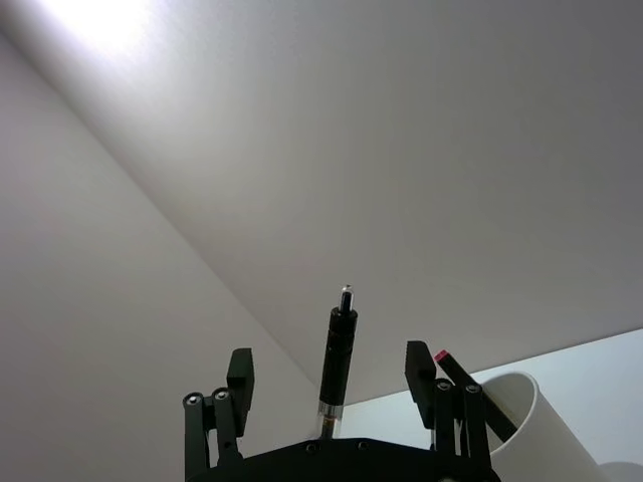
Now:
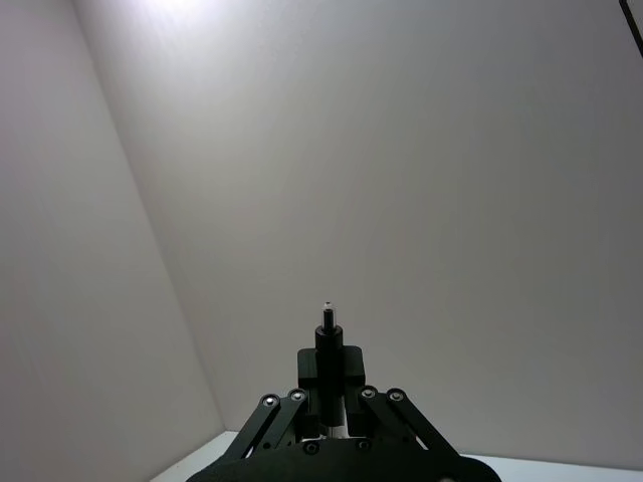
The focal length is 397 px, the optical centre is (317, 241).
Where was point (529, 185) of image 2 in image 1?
[498, 59]
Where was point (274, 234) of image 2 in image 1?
[290, 217]
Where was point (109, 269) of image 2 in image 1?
[167, 308]
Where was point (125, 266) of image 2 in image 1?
[180, 300]
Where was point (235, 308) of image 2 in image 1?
[289, 300]
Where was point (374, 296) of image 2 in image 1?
[401, 237]
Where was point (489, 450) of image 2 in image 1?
[573, 341]
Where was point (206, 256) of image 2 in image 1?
[244, 263]
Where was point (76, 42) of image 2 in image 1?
[58, 123]
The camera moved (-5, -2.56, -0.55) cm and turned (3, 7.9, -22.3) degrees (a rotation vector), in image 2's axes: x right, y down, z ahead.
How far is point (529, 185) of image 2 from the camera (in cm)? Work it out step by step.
Same point in image 1: (498, 59)
Lens distortion: small
Without the rotation = (498, 59) rotated by (-3, -7.9, 22.3) degrees = (481, 158)
Shift in x = 481 − 529 = -48 px
Pixels from centre = 481 − 317 = 164 px
Depth = (focal length × move right − pixels from centre × move ahead) ÷ shift = (397 × (-5) − 164 × (-0.55)) ÷ (-48) = (-1985 − (-90.2)) ÷ (-48) = -1894.8 ÷ (-48) = 39.5 cm
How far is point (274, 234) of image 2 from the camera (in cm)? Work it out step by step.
Same point in image 1: (290, 217)
Lens distortion: small
Without the rotation = (290, 217) rotated by (-3, -7.9, 22.3) degrees = (243, 218)
Shift in x = 243 − 274 = -31 px
Pixels from centre = 243 − 317 = -74 px
Depth = (focal length × move right − pixels from centre × move ahead) ÷ shift = (397 × (-5) − (-74) × (-0.55)) ÷ (-31) = (-1985 − 40.7) ÷ (-31) = -2025.7 ÷ (-31) = 65.3 cm
